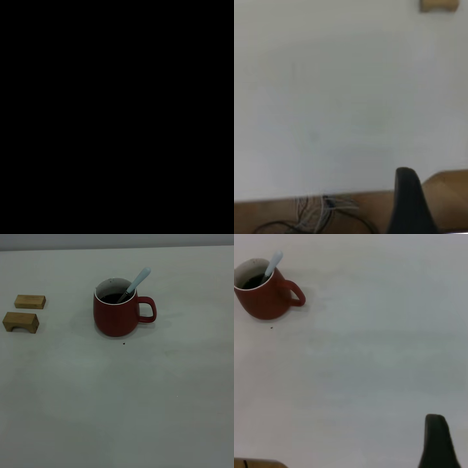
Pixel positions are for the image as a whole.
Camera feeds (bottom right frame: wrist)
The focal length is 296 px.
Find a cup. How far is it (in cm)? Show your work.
Location: (263, 295)
Endpoints: (245, 310), (281, 274)
Size in the image = √((281 − 245)² + (310 − 274)²) = 51 px
Physical size ≈ 9.4 cm
Distance from the camera = focal length × physical size ÷ size in the image = 296 × 9.4 ÷ 51 = 54.6 cm
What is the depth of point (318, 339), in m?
0.551
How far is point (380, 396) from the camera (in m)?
0.495
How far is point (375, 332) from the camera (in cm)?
55.6
